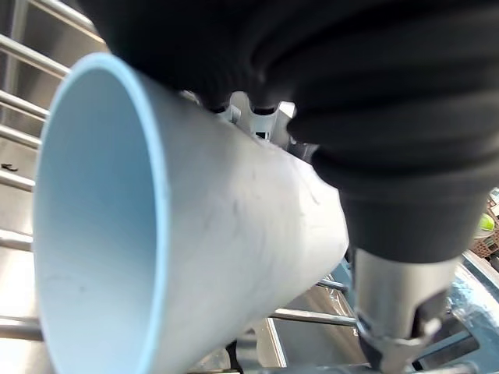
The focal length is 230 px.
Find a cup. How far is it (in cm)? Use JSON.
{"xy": [181, 227], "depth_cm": 4.9}
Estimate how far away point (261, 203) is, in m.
0.07
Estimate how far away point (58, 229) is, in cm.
8.9
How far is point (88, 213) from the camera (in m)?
0.09
